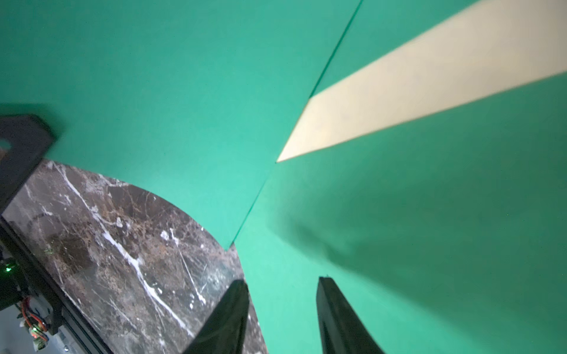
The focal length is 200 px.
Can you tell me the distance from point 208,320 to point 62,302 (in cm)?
38.5

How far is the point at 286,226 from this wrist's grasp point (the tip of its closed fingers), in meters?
0.03

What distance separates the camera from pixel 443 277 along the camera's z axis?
0.294ft

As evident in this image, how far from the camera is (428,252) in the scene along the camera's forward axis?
9.0 cm

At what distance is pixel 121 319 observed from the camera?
0.23m

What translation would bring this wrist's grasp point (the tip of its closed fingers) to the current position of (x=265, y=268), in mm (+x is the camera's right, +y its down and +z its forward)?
(-11, 5, 34)

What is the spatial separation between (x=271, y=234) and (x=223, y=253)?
0.146 ft

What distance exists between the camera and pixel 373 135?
90 millimetres

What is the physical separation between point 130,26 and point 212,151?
0.09m

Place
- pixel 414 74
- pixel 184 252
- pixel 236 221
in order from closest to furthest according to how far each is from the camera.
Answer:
1. pixel 414 74
2. pixel 236 221
3. pixel 184 252

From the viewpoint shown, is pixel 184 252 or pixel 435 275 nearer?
pixel 435 275

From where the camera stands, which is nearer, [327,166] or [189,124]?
[327,166]

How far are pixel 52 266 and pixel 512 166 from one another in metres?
0.48

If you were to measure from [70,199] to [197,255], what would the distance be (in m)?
0.19

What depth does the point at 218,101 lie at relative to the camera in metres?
0.11

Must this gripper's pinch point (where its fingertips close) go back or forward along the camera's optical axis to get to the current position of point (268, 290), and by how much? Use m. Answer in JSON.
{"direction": "forward", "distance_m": 0.036}

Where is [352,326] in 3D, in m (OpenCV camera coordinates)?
(0.024, 0.047, 0.066)

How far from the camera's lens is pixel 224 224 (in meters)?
0.14

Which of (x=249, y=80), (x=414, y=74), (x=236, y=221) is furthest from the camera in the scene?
(x=236, y=221)

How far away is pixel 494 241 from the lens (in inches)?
3.16

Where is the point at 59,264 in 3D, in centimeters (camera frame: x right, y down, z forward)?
(-30.2, 11.3, 26.9)

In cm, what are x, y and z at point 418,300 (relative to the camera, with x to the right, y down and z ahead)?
(6.6, 5.6, 9.6)

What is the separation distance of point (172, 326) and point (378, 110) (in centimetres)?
23.7

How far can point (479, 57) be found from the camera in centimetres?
7.2

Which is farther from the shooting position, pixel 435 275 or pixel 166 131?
pixel 166 131

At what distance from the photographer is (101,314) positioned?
0.25 metres

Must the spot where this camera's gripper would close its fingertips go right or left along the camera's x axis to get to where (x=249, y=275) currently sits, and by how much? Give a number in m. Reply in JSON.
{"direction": "left", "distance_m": 0.023}
